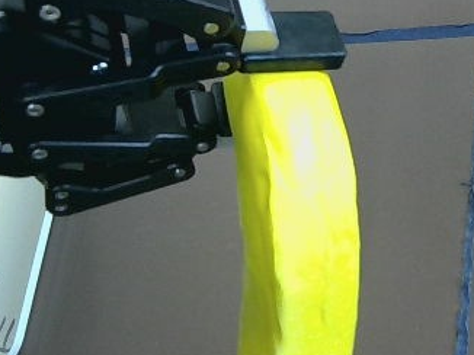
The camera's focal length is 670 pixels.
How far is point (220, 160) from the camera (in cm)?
54.8
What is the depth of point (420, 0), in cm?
49.8
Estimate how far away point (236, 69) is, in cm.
21.4
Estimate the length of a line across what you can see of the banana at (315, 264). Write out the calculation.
Real size ≈ 3.8 cm
Edges: (245, 266), (358, 263)
Size in the image = √((358 - 245)² + (266 - 263)²) = 113 px
